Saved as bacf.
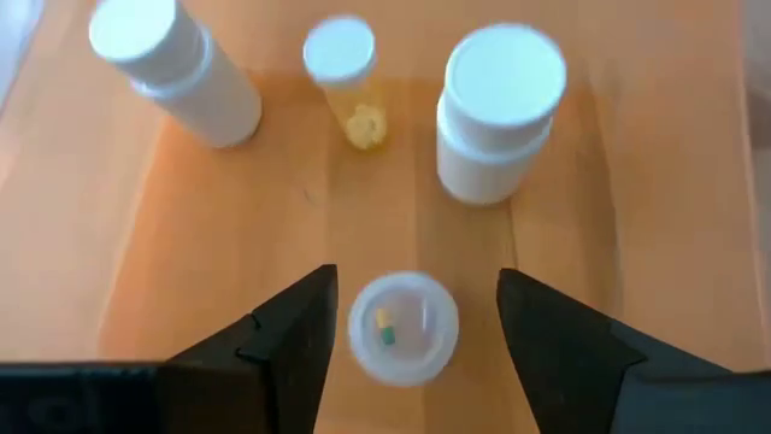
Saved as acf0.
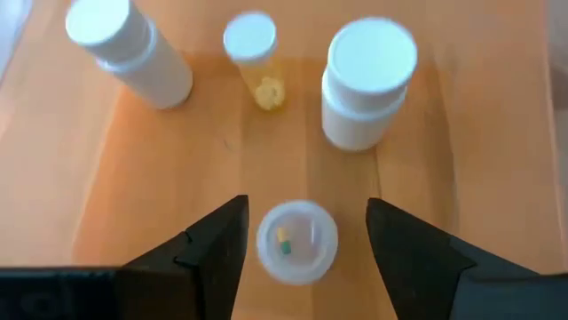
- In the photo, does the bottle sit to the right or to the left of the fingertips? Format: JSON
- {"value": "left"}
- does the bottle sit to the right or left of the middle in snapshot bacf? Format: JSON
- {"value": "left"}
